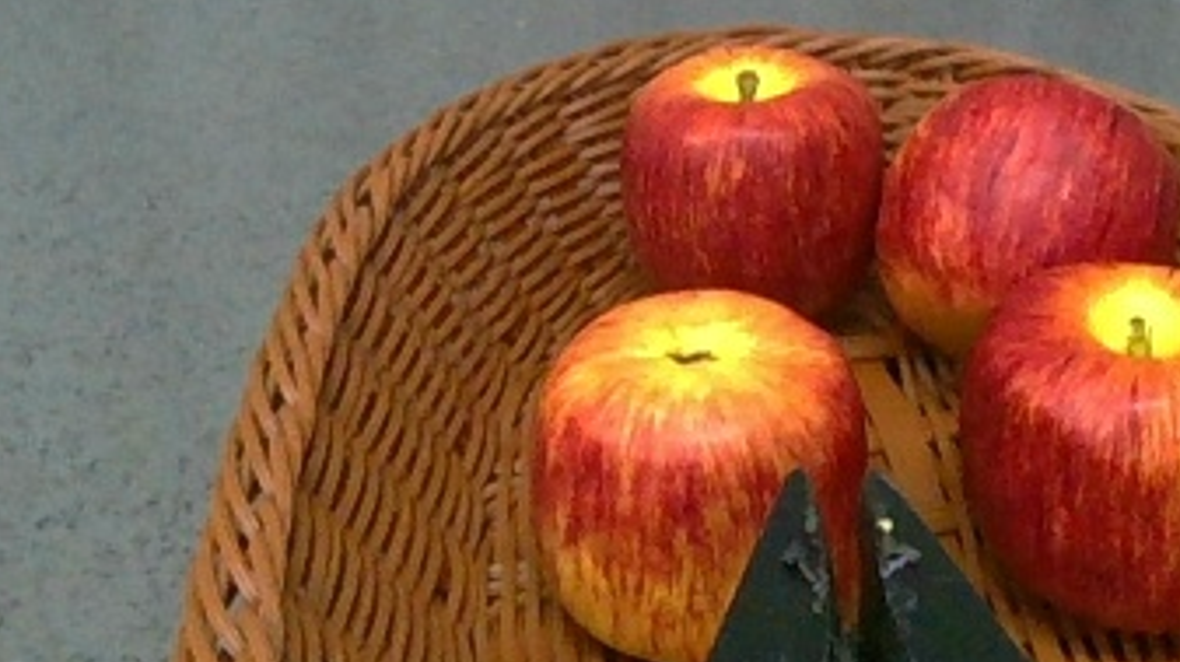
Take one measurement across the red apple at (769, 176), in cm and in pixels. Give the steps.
Actual size ≈ 6.4 cm
Edges: (620, 155), (876, 192)
Size in the image = √((876 − 620)² + (192 − 155)²) = 259 px
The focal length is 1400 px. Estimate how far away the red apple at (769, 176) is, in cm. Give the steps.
Distance from the camera = focal length × actual size / size in the image = 1400 × 6.4 / 259 = 34.6 cm
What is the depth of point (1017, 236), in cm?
30.9
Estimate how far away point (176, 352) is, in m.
0.383
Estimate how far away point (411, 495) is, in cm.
28.7
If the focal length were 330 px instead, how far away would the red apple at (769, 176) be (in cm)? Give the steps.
Distance from the camera = focal length × actual size / size in the image = 330 × 6.4 / 259 = 8.2 cm
